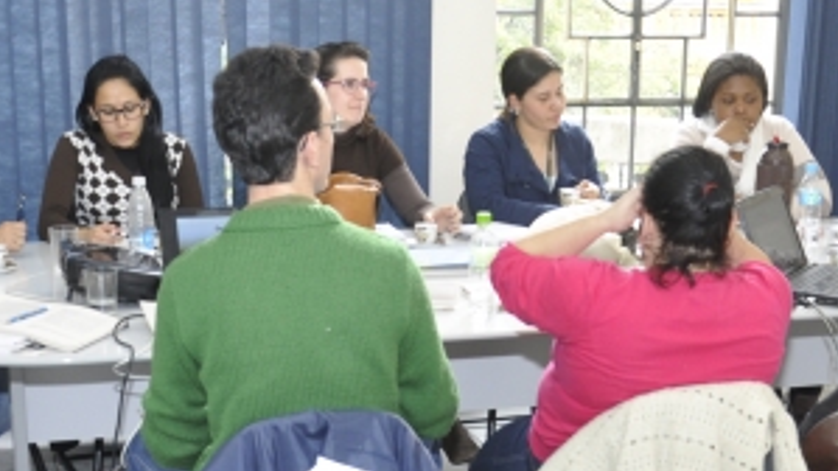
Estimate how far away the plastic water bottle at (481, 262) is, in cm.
375.6
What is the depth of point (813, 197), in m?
4.312
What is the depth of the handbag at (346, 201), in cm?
345.1
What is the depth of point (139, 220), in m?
3.879
